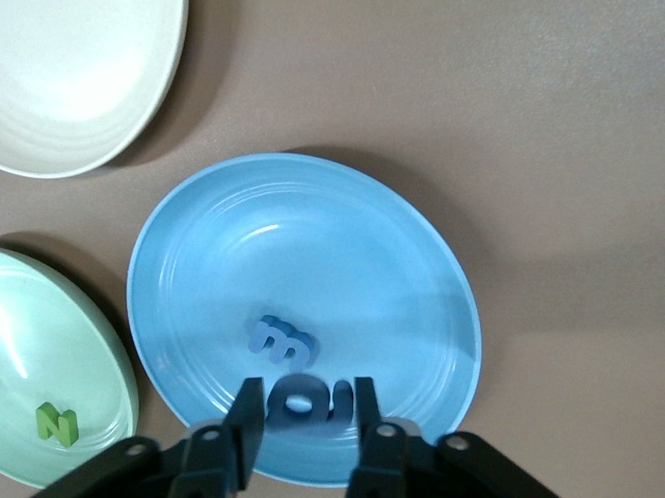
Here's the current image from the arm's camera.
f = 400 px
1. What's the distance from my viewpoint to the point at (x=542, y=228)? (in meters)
The depth is 0.190 meters.
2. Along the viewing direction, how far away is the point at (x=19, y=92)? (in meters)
Somewhere near 0.232 meters.
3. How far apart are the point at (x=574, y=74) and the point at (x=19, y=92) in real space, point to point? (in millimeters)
They're about 293 millimeters apart.
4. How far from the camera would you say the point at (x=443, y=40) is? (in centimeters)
Looks like 17.5 centimeters.
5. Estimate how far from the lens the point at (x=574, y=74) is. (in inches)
6.6 inches from the camera.
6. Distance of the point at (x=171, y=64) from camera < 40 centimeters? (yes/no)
yes
